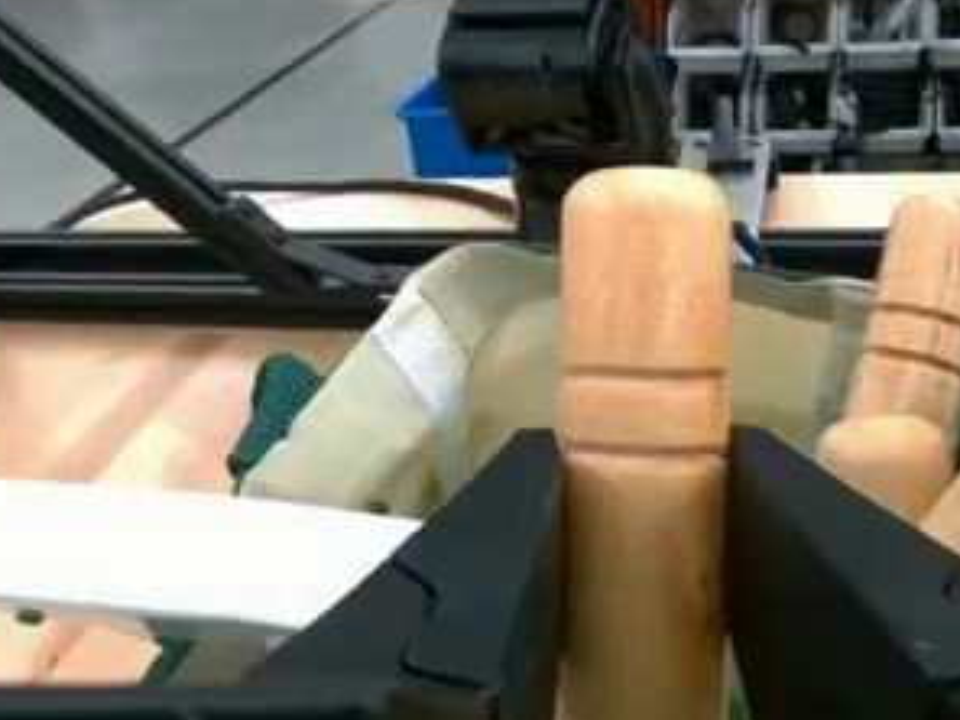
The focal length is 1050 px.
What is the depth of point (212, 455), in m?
0.44
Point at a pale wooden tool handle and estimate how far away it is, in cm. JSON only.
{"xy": [647, 397], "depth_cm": 10.1}
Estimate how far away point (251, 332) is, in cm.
52.9
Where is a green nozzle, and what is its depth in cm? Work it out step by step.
Location: (121, 552)
Edges: (117, 614), (130, 488)
Span in the image = √((130 − 117)² + (614 − 488)²) = 127 px
Physical span ≈ 1.4 cm
Depth = focal length × physical span / span in the image = 1050 × 1.4 / 127 = 11.6 cm
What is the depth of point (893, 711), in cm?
6.3
